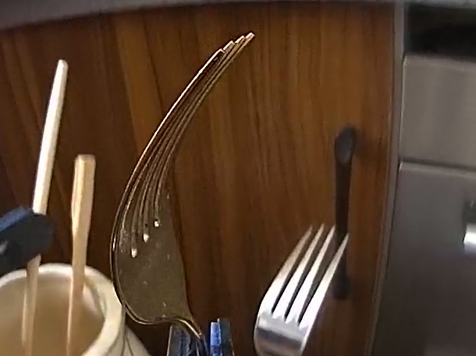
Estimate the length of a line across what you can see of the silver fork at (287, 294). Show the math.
True span ≈ 2.3 cm
Edges: (269, 287), (321, 308)
Span in the image = √((321 − 269)² + (308 − 287)²) = 56 px
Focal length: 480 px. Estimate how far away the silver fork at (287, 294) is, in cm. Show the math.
Depth = focal length × true span ÷ span in the image = 480 × 2.3 ÷ 56 = 19.7 cm
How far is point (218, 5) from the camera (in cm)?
31.7
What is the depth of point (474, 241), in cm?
27.8
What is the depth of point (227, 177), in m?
0.397
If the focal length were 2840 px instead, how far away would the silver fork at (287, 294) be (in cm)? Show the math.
Depth = focal length × true span ÷ span in the image = 2840 × 2.3 ÷ 56 = 116.6 cm
